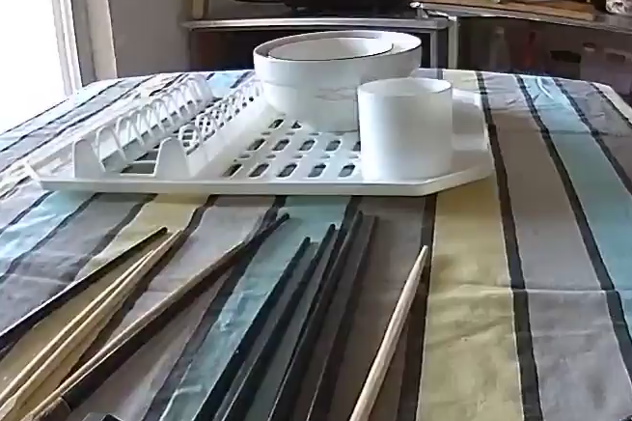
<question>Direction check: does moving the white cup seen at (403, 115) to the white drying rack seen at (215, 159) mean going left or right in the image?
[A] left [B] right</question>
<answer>[A]</answer>
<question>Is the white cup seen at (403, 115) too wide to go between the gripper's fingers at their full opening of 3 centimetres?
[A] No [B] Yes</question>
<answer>[B]</answer>
